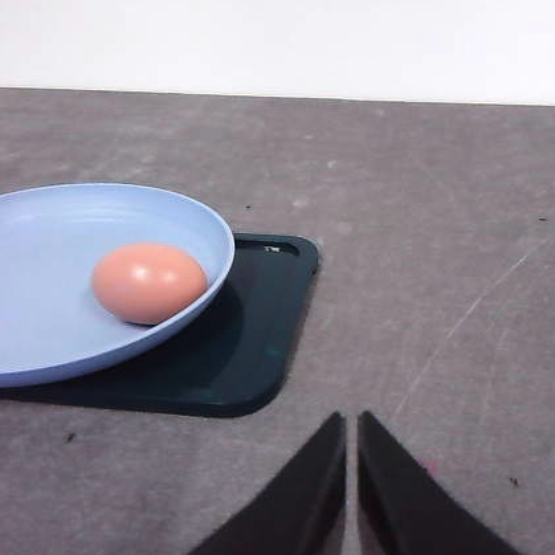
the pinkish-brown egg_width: 49 millimeters
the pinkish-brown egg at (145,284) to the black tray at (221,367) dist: 57 millimeters
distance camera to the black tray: 303 millimeters
